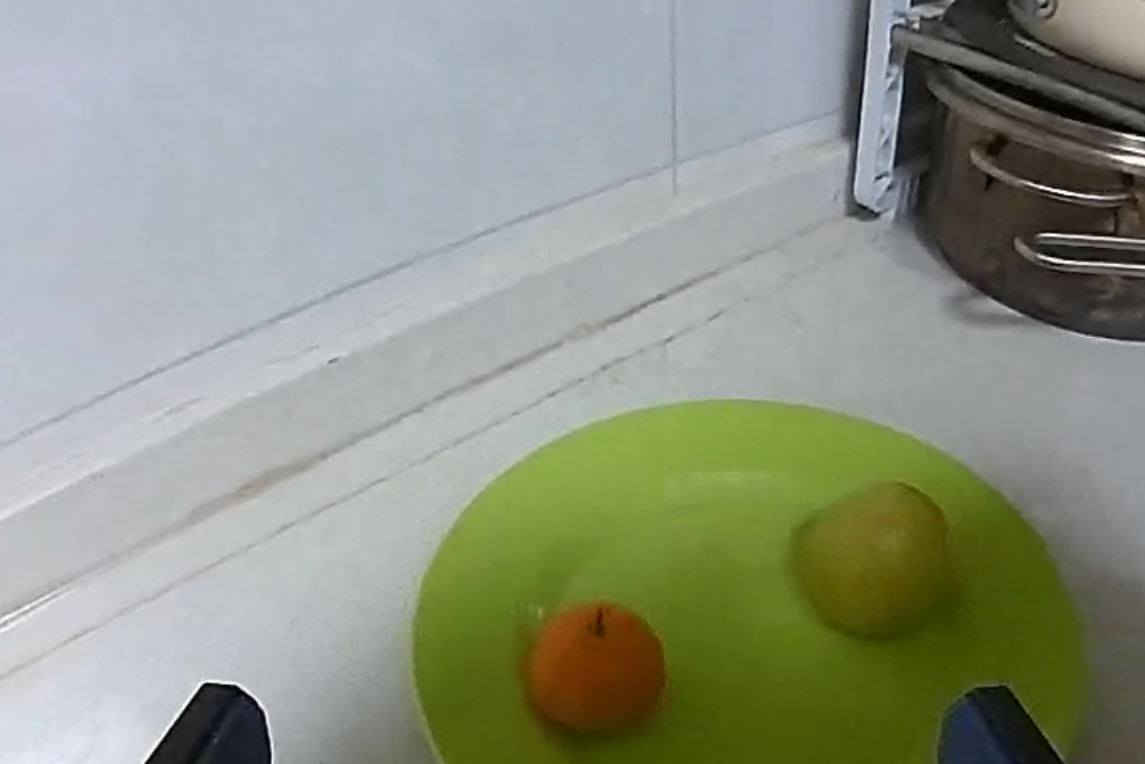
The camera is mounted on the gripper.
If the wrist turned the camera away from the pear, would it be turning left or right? left
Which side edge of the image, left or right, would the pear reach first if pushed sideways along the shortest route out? right
